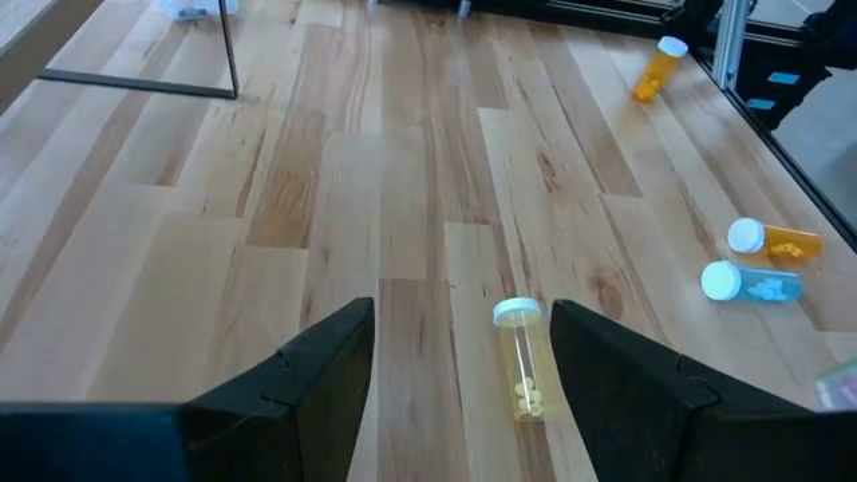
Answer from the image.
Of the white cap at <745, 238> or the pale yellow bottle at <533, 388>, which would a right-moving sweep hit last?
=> the white cap
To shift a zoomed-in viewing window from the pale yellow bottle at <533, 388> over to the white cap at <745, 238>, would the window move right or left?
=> right
